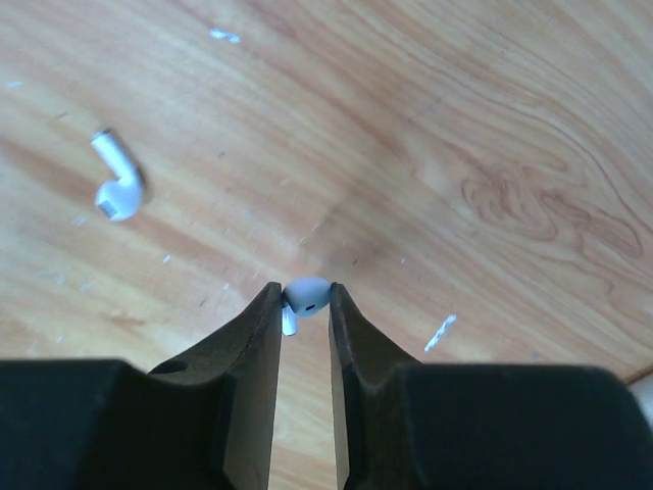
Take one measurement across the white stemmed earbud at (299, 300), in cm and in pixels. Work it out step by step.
True span ≈ 1.3 cm
Edge pixels: (286, 286), (312, 314)
Span in pixels = √((312 - 286)² + (314 - 286)²) = 38 px
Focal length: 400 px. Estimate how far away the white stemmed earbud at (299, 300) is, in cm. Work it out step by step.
Distance = focal length · true span / span in pixels = 400 · 1.3 / 38 = 13.7 cm
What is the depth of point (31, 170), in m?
0.160
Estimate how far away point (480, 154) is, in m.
0.143
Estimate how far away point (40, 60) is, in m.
0.136
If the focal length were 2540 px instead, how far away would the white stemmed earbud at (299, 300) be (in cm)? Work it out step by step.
Distance = focal length · true span / span in pixels = 2540 · 1.3 / 38 = 86.9 cm
